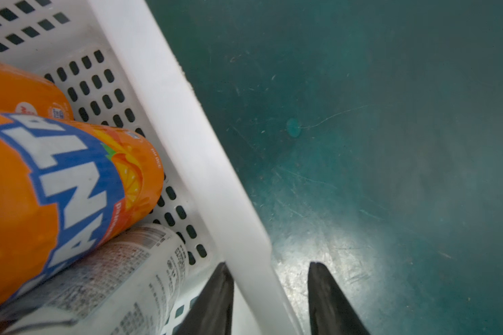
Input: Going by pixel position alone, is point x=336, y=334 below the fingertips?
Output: Yes.
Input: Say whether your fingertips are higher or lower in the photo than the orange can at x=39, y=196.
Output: In the photo, the fingertips appear lower than the orange can at x=39, y=196.
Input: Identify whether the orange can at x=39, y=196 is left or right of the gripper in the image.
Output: Left, as far as I can tell.
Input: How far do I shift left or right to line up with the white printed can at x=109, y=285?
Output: 7cm left, more or less.
